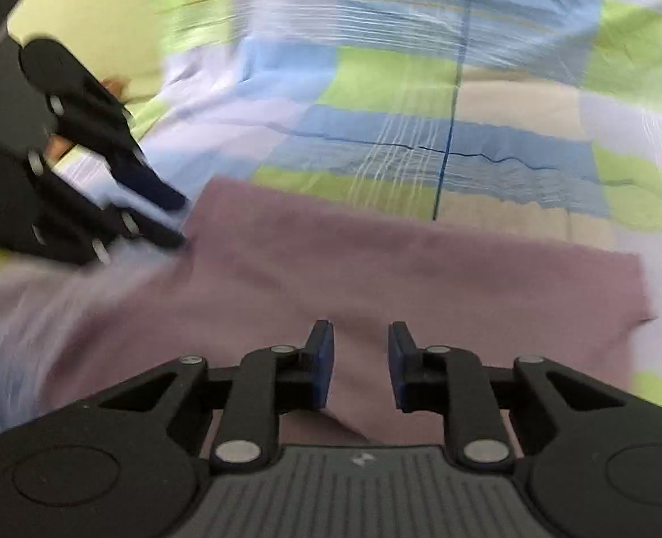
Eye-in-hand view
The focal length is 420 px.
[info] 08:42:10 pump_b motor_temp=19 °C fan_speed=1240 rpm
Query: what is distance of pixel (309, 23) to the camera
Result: Around 50.6 centimetres
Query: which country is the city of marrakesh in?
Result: marrakesh is in morocco.
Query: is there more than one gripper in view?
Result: yes, there are two
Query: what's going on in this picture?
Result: two black robot grippers are around a mauve piece of fabric lying on a colourful checked cloth.
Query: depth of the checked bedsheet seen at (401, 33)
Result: Around 48.4 centimetres
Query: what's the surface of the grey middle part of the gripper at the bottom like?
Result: it has ridges running down it
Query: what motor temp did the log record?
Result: 19 °C
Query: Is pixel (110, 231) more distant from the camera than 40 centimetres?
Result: No
